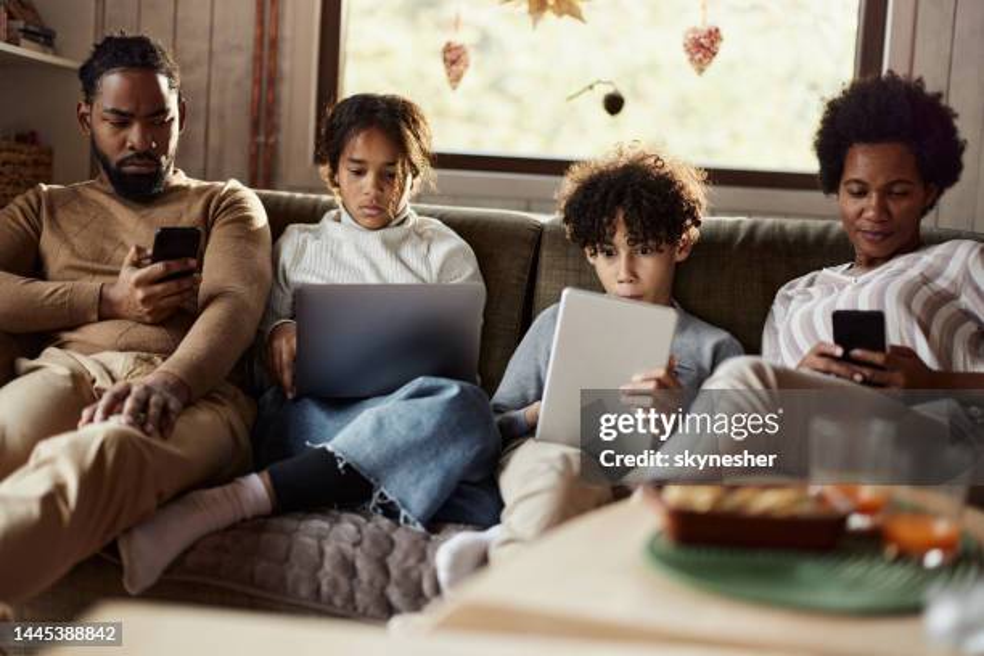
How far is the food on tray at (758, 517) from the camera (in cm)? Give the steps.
Endpoints: (657, 507), (848, 515)
Real span ≈ 19.1 cm
Span in pixels = √((848 - 657)² + (515 - 507)²) = 191 px
Focal length ≈ 1200 px
Distance = focal length · real span / span in pixels = 1200 · 19.1 / 191 = 120.0 cm
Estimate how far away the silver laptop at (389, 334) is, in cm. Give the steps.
Endpoints: (296, 339), (481, 338)
Real span ≈ 33.9 cm
Span in pixels = √((481 - 296)² + (339 - 338)²) = 185 px
Distance = focal length · real span / span in pixels = 1200 · 33.9 / 185 = 219.9 cm
